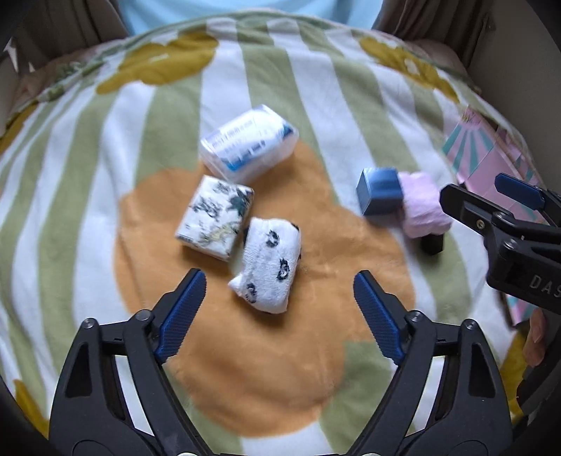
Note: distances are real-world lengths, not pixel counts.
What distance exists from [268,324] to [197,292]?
65 mm

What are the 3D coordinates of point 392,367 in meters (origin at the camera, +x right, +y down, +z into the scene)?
(0.091, 0.122, 0.126)

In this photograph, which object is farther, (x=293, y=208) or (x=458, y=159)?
(x=458, y=159)

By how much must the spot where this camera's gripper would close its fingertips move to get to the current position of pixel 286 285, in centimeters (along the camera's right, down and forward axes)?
(0.4, 1.1, 0.8)

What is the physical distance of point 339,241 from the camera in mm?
179

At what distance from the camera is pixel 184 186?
7.39 inches

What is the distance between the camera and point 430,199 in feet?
0.543

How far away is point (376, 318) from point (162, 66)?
42.3 cm

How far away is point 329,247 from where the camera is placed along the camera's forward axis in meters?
0.176

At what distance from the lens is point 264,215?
18.6 cm

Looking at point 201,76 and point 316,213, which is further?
point 201,76

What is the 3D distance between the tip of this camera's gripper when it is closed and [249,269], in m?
0.022

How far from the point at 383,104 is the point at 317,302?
299 mm

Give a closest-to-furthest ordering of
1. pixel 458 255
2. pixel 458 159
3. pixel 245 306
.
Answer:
1. pixel 245 306
2. pixel 458 255
3. pixel 458 159

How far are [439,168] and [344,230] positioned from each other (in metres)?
0.195

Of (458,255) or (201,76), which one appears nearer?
(458,255)

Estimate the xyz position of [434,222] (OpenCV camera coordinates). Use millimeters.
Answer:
(144, 6, 165)

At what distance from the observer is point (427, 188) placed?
0.170 metres

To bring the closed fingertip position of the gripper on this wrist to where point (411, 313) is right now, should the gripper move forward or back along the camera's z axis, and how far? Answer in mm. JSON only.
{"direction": "back", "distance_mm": 61}

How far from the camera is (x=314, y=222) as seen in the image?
18.7 cm

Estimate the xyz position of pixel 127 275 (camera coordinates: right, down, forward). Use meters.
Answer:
(-0.124, 0.048, 0.138)

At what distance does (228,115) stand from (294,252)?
0.181 meters

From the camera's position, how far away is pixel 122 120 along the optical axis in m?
0.206

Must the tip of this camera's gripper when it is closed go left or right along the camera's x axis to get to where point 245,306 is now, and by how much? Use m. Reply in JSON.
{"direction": "left", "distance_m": 0.025}

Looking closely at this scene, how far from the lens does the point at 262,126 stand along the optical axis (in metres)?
0.193

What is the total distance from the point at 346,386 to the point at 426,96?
1.452 feet

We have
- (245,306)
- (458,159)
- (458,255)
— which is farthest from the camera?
(458,159)
